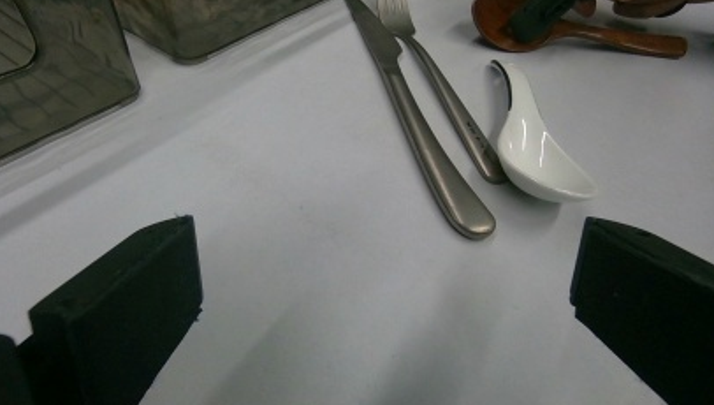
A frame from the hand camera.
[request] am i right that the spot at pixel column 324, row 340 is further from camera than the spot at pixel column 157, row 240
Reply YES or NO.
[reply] YES.
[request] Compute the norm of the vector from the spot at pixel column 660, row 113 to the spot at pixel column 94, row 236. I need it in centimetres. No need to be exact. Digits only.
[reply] 32
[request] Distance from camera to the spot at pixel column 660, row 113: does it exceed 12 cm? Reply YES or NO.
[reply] YES.
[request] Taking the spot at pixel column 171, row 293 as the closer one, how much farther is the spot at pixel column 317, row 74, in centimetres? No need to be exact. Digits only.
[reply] 15
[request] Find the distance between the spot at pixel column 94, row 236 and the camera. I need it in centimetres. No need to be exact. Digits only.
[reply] 13
